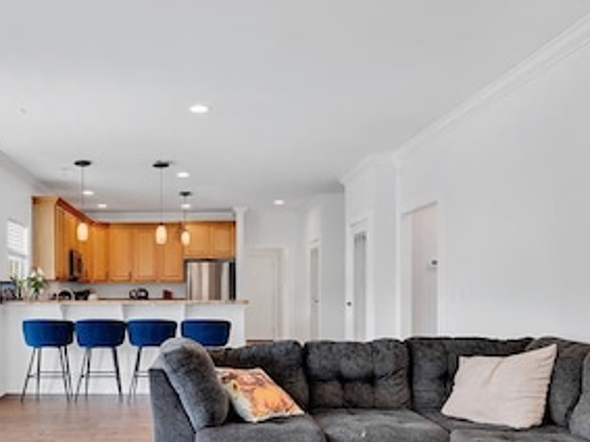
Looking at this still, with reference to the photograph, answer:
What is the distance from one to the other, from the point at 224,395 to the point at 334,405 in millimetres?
857

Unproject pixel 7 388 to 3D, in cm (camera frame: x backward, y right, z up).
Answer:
(-587, -322, -187)

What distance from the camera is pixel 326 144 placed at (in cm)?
623

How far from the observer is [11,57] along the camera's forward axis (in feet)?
11.9

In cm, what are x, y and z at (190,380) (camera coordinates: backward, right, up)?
(-279, -53, -80)

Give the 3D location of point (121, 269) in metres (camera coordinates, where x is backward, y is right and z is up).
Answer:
(-9.43, -2.95, -0.83)

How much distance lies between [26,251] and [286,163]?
3439 mm

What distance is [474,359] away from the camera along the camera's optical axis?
3.54 meters

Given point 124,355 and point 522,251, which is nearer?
point 522,251

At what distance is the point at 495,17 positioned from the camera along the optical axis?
3.65 meters

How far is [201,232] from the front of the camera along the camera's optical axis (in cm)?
977

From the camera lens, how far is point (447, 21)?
3.65 metres

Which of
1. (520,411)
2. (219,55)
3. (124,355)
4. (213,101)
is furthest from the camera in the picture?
(124,355)

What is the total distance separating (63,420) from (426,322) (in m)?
3.84

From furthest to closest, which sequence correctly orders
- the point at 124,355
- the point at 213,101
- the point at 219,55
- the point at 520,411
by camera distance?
the point at 124,355 > the point at 213,101 > the point at 219,55 > the point at 520,411

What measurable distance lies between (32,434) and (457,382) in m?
3.15

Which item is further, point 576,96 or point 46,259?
point 46,259

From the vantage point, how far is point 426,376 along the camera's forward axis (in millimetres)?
3645

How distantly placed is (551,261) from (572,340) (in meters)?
0.53

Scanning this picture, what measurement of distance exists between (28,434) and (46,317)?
84.5 inches

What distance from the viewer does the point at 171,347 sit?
9.49 feet

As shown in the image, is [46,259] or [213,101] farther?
[46,259]

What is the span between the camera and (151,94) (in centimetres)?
448
